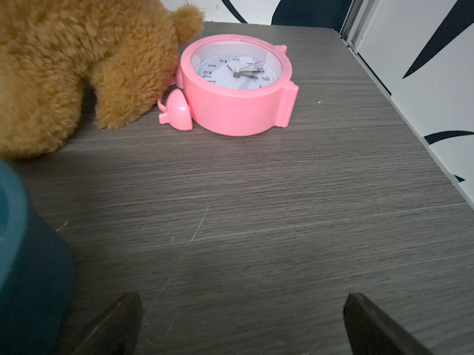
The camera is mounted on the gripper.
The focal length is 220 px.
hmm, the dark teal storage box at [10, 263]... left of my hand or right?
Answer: left
